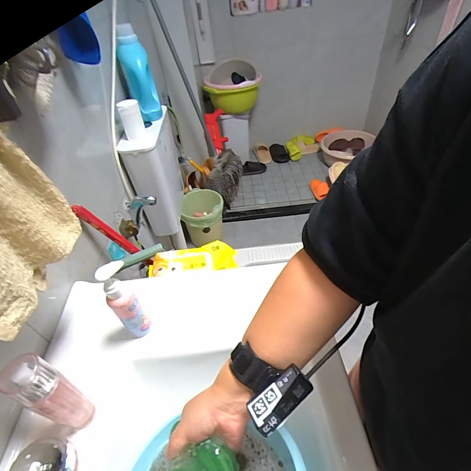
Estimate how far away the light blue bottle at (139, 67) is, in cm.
87.1
